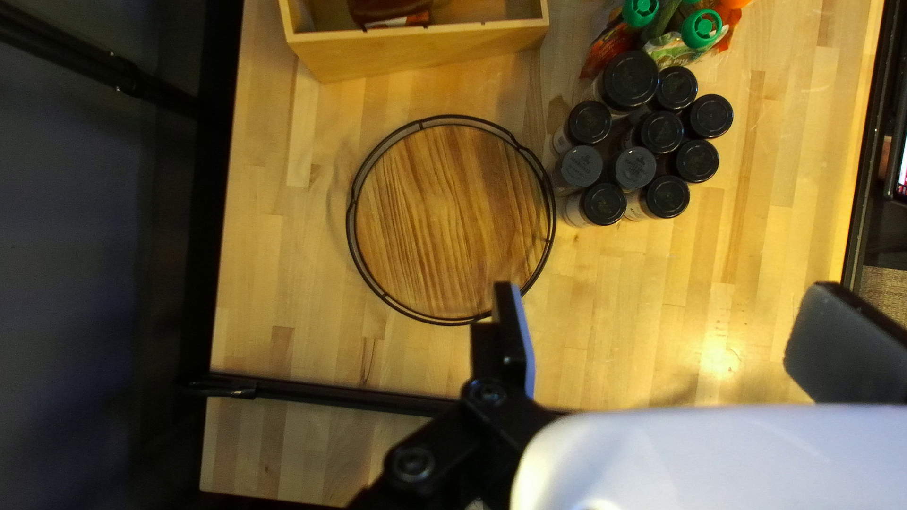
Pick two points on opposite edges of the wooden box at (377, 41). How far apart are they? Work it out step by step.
True size ≈ 28.4 cm
Opposite edges: (287, 41), (541, 41)
Apparent size = 541 − 287 = 254 px
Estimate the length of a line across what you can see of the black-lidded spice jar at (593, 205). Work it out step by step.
True size ≈ 3.9 cm
Opposite edges: (592, 186), (595, 225)
Apparent size = √((595 − 592)² + (225 − 186)²) = 39 px
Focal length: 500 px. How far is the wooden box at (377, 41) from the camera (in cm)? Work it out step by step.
Distance from the camera = focal length × true size ÷ apparent size = 500 × 28.4 ÷ 254 = 55.9 cm
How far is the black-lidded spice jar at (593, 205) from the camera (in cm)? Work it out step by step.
Distance from the camera = focal length × true size ÷ apparent size = 500 × 3.9 ÷ 39 = 50.0 cm
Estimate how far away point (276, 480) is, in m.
0.633
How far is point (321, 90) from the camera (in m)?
0.606
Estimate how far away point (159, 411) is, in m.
0.746
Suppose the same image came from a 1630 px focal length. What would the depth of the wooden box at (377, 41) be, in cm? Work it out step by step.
Distance from the camera = focal length × true size ÷ apparent size = 1630 × 28.4 ÷ 254 = 182.3 cm
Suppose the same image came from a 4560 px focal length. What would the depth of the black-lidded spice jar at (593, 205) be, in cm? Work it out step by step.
Distance from the camera = focal length × true size ÷ apparent size = 4560 × 3.9 ÷ 39 = 456.0 cm
